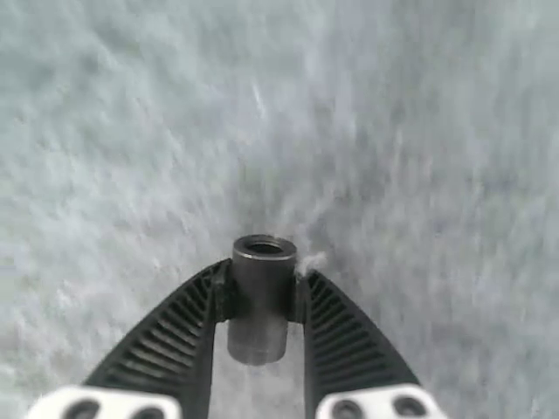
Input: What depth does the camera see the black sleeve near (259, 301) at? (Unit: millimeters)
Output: Around 115 millimeters.
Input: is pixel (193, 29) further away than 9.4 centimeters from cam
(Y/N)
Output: Y.
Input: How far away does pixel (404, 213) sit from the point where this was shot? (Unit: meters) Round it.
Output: Around 0.14 meters.
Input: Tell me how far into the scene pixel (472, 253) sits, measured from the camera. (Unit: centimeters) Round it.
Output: Around 14 centimeters.
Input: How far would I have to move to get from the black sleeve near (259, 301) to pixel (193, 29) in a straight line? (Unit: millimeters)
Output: Around 86 millimeters.
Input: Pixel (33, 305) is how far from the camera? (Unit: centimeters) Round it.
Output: Around 13 centimeters.
